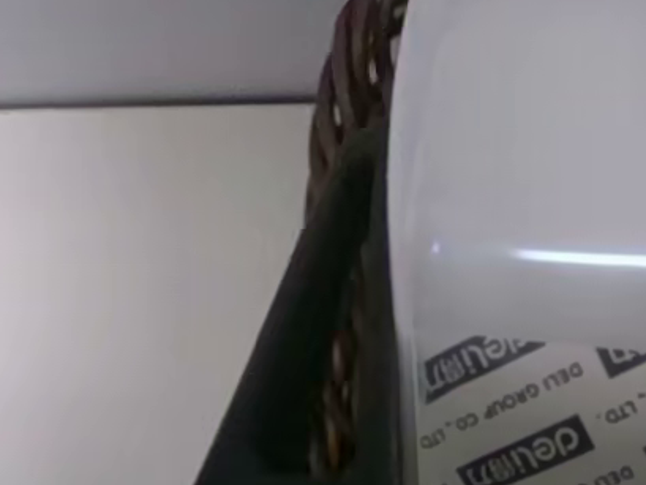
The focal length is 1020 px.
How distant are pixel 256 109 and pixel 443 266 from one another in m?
0.209

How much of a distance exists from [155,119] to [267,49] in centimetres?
6.2

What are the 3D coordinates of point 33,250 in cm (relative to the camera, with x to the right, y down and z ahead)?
(-8.2, 0.2, 30.7)

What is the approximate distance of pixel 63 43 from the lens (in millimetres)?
262

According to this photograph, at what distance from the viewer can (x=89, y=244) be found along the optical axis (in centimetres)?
30.1

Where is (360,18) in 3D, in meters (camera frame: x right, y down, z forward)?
(0.007, -0.037, 0.165)

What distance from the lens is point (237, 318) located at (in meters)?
0.279

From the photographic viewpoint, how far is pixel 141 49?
261mm

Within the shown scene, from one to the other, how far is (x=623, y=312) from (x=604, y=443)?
0.012 m

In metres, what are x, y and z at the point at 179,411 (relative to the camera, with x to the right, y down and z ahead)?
(-0.037, 0.044, 0.279)

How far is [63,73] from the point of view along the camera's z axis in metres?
0.282

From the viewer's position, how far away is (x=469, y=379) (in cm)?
8.9

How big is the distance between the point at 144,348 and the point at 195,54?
0.082 meters

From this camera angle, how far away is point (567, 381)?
8.6 cm

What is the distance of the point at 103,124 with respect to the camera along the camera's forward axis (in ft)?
1.011

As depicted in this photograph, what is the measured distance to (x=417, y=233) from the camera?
90 mm
